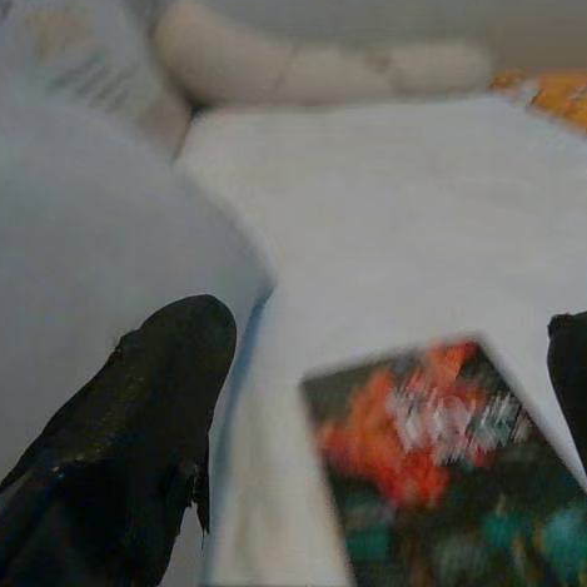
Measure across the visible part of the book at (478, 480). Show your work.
Real span ≈ 14.2 cm
Edges: (340, 520), (559, 457)
Apparent span = √((559 − 340)² + (520 − 457)²) = 228 px
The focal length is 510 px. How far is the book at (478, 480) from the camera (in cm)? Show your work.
Depth = focal length × real span / apparent span = 510 × 14.2 / 228 = 31.8 cm
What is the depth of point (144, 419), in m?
0.065
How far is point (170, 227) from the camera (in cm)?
32.8
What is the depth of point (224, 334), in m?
0.098
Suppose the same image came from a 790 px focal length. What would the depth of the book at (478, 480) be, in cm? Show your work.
Depth = focal length × real span / apparent span = 790 × 14.2 / 228 = 49.2 cm
